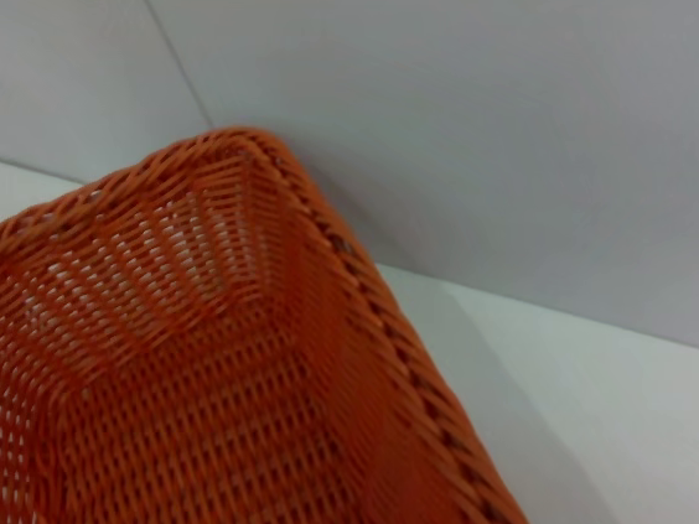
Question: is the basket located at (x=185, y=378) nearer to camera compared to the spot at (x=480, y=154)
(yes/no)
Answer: no

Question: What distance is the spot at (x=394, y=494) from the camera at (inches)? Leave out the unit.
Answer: 11.6

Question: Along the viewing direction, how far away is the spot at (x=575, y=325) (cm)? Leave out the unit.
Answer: 35.6

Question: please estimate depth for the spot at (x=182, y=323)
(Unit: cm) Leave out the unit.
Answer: 41.5

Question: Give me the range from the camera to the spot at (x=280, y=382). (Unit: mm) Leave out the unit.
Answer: 379

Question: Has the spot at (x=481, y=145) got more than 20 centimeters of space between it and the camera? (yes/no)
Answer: yes

